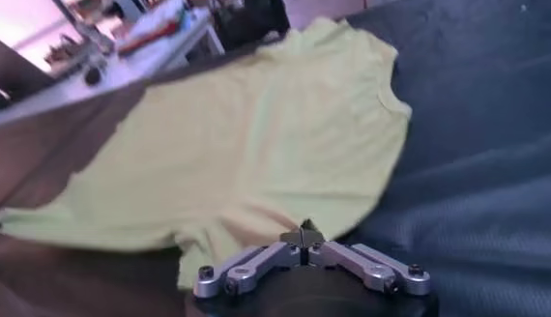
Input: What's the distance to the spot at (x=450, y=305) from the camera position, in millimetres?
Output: The depth is 229 mm.
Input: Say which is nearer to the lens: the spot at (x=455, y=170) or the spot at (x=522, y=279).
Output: The spot at (x=522, y=279) is closer.
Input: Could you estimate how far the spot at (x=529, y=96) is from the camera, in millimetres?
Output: 371 mm from the camera.
